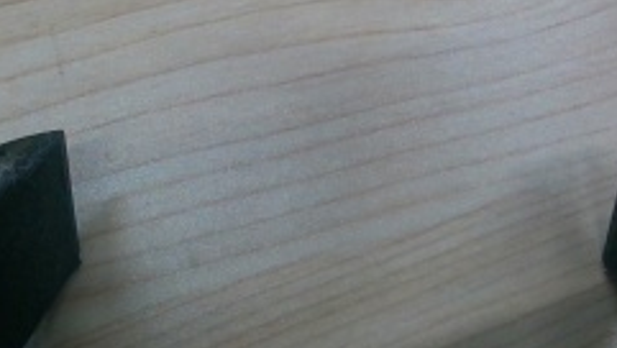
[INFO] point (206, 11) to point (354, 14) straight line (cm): 3.2
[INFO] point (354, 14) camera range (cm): 11.8
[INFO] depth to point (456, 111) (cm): 11.0
